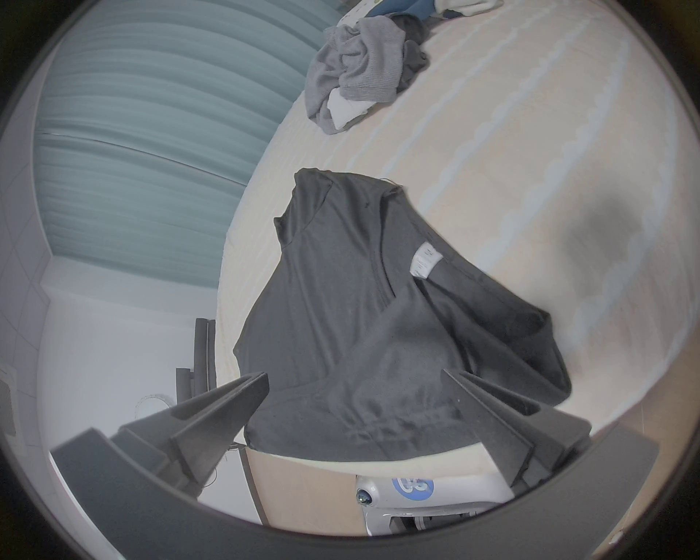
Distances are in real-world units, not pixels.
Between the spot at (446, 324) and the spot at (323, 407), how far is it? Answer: 174 millimeters.
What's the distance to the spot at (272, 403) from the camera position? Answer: 303 millimeters.
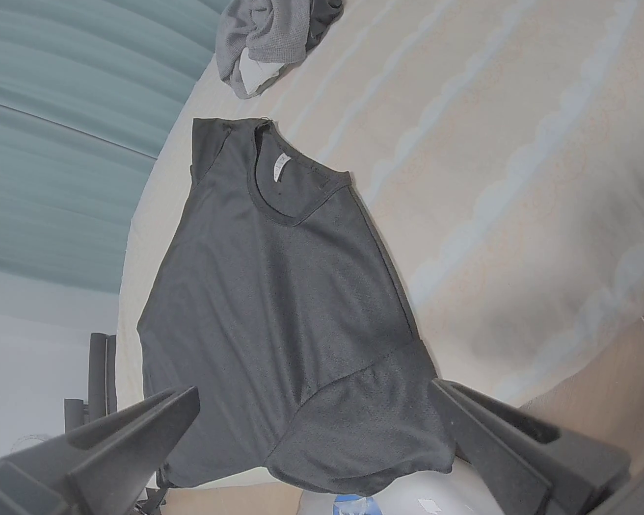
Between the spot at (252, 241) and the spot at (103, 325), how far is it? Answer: 2624 millimeters.
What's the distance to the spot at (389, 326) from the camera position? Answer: 143 millimeters.
